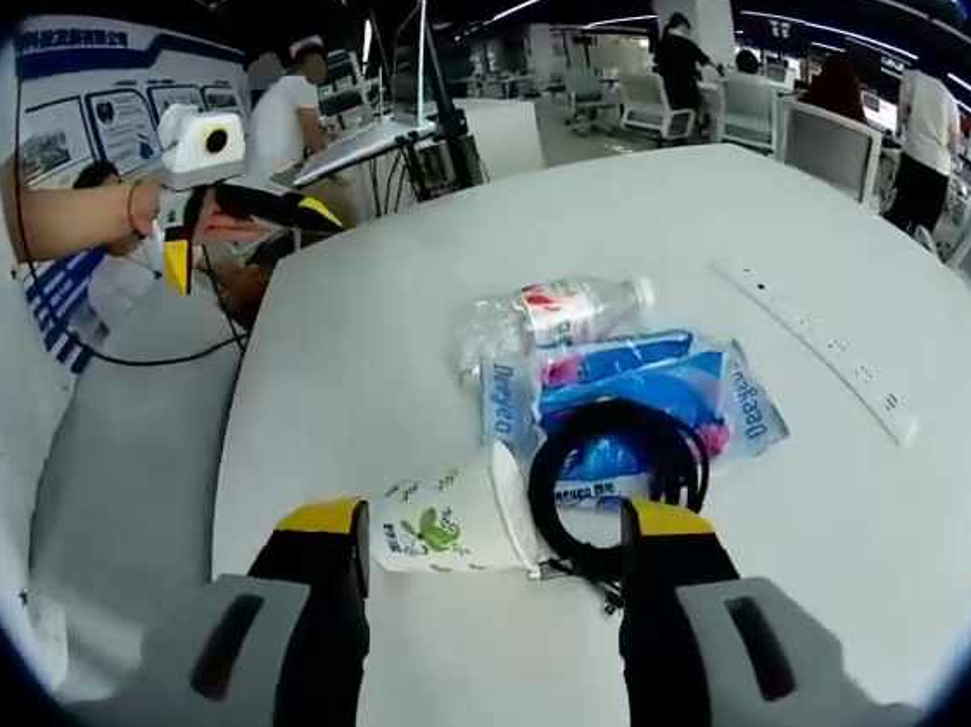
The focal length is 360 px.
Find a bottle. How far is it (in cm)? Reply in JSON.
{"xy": [567, 309], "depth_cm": 27.2}
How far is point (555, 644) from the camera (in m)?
0.145
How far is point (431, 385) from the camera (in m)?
0.309
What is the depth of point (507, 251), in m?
0.456
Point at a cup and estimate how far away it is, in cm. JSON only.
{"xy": [463, 520], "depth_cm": 15.5}
